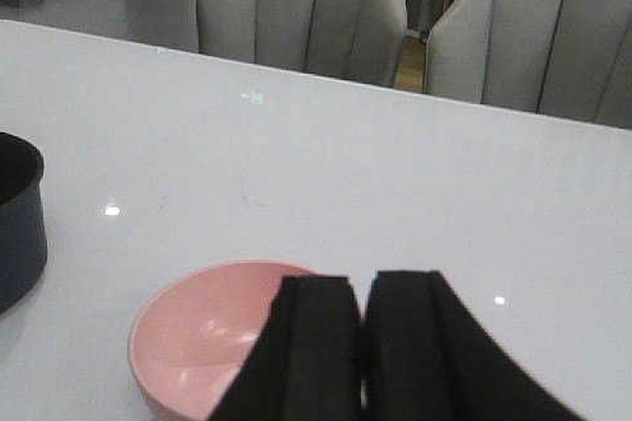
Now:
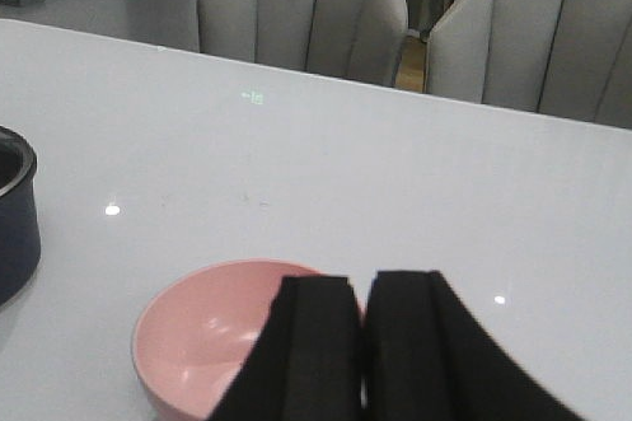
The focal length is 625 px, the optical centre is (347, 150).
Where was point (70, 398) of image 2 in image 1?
[68, 400]
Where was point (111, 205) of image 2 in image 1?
[110, 206]
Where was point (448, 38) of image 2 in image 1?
[447, 39]
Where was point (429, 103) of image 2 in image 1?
[428, 104]
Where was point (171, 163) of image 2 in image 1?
[169, 164]
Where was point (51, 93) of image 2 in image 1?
[50, 94]
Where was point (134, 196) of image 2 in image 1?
[133, 197]
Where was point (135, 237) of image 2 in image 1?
[133, 238]
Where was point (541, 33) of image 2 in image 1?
[540, 33]
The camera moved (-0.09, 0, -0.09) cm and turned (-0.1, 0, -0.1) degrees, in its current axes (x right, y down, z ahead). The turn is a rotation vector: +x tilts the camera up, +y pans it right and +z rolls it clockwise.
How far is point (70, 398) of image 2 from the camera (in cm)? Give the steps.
In image 1: (68, 400)
Lens distortion: small
Without the rotation = (68, 400) rotated by (0.1, 0, 0.1) degrees = (68, 398)
Parallax in x = 68 - 70 = -2 px, too small to triangulate
Estimated depth ~ 37.8 cm
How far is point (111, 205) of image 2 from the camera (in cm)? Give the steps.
In image 1: (110, 206)
Lens distortion: small
Without the rotation = (110, 206) rotated by (0.1, 0, 0.1) degrees = (110, 204)
Parallax in x = 110 - 111 = -1 px, too small to triangulate
Estimated depth ~ 57.5 cm
